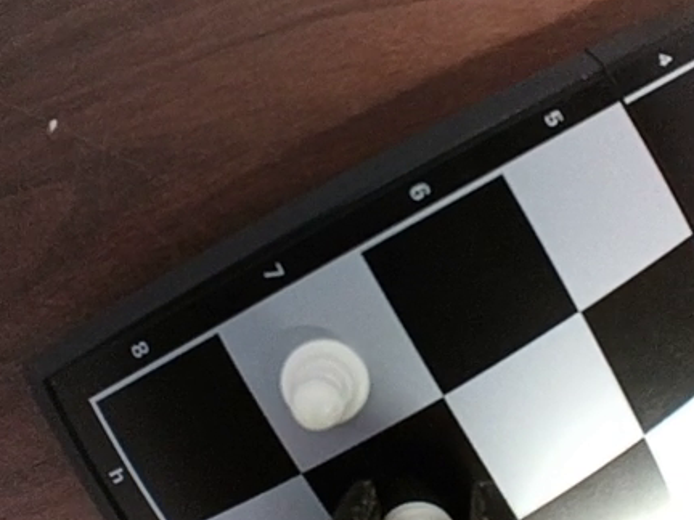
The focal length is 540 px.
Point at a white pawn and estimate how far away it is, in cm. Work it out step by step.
Position in the image: (326, 379)
Edges: (305, 343), (344, 421)
Apparent size = √((344 - 305)² + (421 - 343)²) = 87 px
Physical size ≈ 1.6 cm
Distance from the camera = focal length · physical size / apparent size = 540 · 1.6 / 87 = 9.9 cm
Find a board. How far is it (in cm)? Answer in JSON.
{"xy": [622, 294], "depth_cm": 10.5}
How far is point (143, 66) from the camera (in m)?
0.116
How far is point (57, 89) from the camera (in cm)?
11.4
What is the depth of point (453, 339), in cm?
10.1
